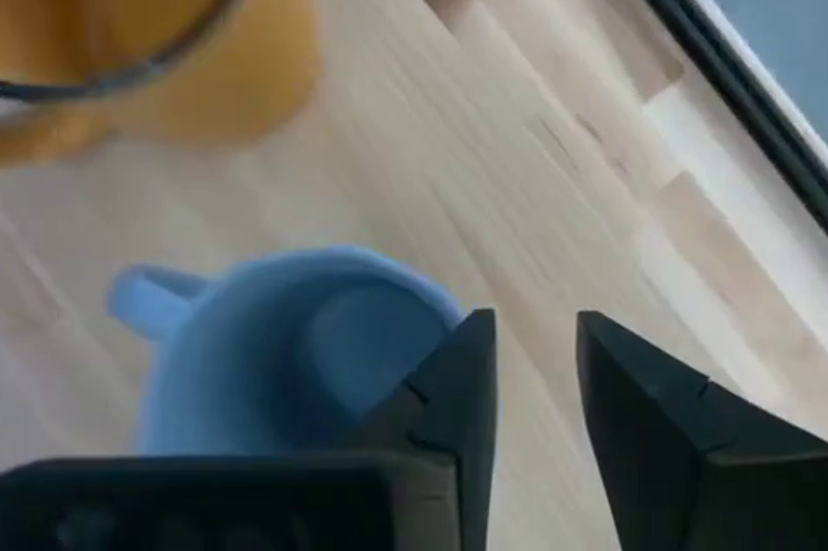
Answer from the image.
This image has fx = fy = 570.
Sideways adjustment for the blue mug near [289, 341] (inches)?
For the blue mug near [289, 341]: 3.5 in left.
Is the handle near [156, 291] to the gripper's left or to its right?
Easy: left.
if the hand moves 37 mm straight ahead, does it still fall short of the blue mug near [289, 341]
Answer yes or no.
yes
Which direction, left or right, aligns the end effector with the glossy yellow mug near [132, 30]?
Confirmed: left.
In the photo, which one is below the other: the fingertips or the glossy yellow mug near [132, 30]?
In the photo, the fingertips are below the glossy yellow mug near [132, 30].
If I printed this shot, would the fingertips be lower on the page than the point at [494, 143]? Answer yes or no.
Yes.
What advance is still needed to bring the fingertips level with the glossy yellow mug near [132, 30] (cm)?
That'd be 15.0 cm.
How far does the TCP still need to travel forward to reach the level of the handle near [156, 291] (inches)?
About 1.5 in.
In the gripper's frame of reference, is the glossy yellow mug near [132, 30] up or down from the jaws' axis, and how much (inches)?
You'd move 2.1 in up.
